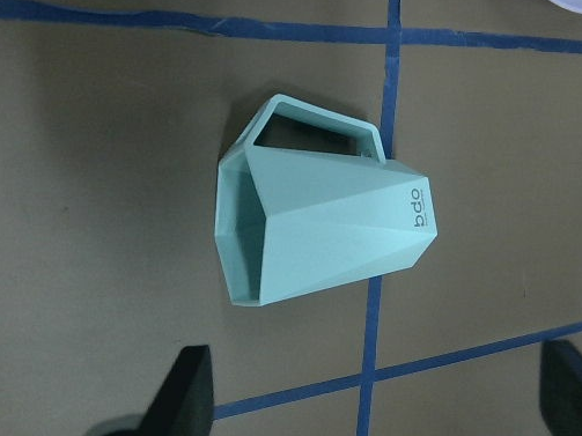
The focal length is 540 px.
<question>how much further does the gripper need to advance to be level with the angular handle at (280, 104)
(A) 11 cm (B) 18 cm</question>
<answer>A</answer>
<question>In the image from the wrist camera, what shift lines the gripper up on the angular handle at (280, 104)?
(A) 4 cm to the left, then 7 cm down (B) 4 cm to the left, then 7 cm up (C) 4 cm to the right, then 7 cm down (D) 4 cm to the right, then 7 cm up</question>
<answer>B</answer>
